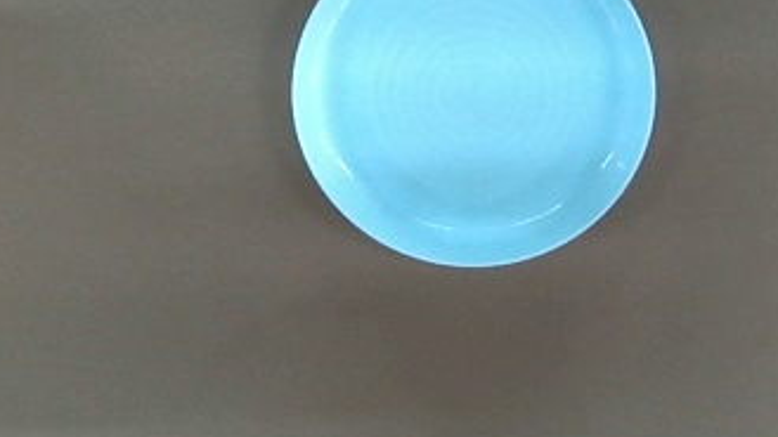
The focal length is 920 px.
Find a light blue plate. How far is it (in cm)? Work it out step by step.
Pixel: (471, 81)
Edges: (294, 92), (653, 92)
Span in pixels = 653 - 294 = 359 px
Physical span ≈ 18.3 cm
Distance = focal length × physical span / span in pixels = 920 × 18.3 / 359 = 46.9 cm
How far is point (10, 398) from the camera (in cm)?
55.2
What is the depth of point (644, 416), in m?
0.55
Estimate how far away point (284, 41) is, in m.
0.47
